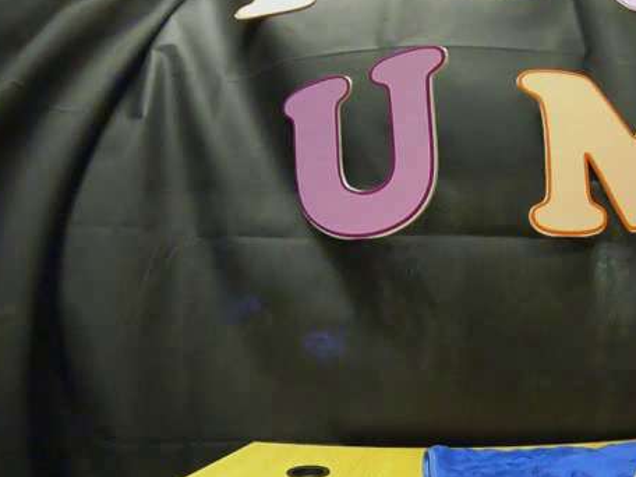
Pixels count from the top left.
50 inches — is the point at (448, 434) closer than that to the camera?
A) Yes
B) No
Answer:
A) Yes
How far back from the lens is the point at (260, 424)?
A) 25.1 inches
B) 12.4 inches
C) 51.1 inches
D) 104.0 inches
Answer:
A) 25.1 inches
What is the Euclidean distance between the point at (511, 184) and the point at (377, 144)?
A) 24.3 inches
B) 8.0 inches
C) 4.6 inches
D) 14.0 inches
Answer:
B) 8.0 inches
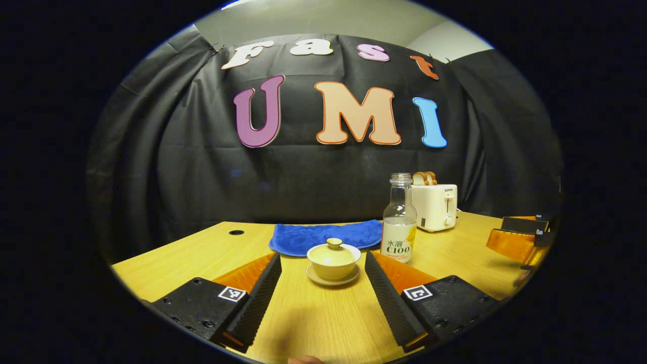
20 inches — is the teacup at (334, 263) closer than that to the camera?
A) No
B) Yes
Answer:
B) Yes
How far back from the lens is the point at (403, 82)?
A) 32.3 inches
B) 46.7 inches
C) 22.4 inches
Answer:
C) 22.4 inches
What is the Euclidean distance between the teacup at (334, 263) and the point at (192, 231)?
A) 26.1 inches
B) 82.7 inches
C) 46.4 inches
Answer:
A) 26.1 inches
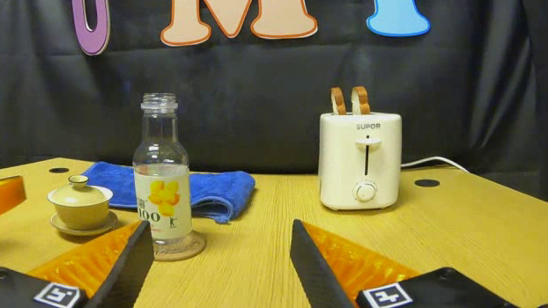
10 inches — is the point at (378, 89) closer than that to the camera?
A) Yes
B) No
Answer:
B) No
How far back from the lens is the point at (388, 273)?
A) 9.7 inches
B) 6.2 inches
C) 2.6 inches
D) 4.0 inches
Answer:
D) 4.0 inches
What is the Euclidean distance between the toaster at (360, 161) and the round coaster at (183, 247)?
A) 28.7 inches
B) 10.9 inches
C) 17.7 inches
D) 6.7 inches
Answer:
B) 10.9 inches
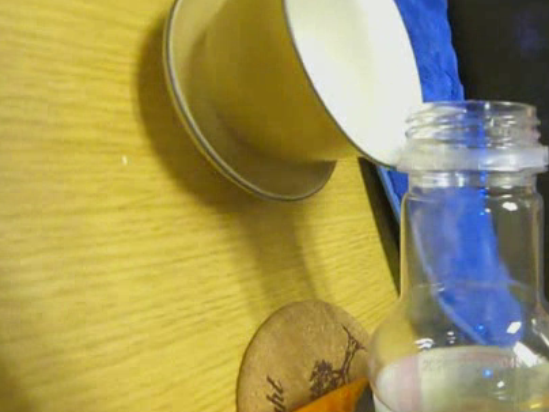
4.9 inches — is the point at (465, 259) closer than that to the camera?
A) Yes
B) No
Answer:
A) Yes
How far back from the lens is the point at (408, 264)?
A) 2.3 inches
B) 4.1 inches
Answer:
B) 4.1 inches
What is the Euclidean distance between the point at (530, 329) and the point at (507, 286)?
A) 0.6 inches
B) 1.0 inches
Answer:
A) 0.6 inches
